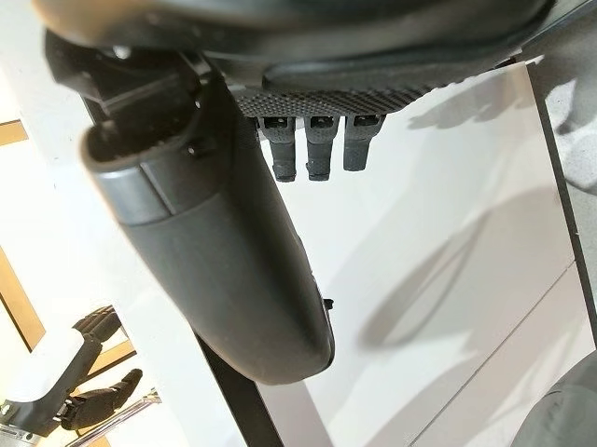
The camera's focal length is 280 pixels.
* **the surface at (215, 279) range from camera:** 6.0 cm
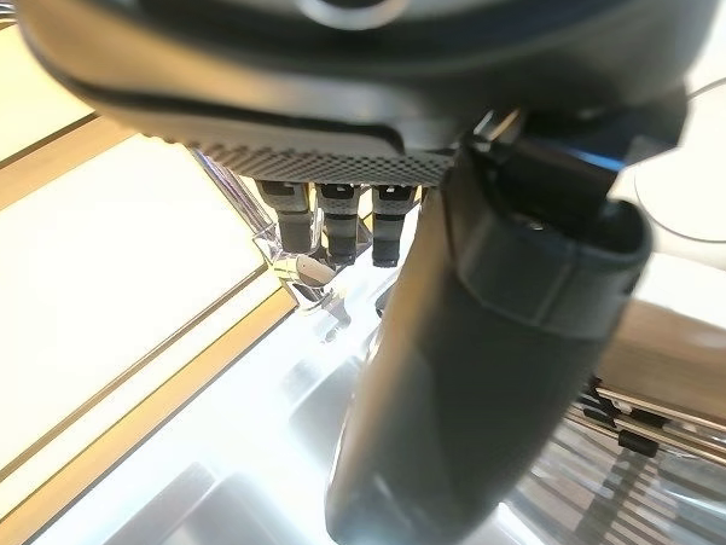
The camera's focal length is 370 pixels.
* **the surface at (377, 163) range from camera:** 6.9 cm
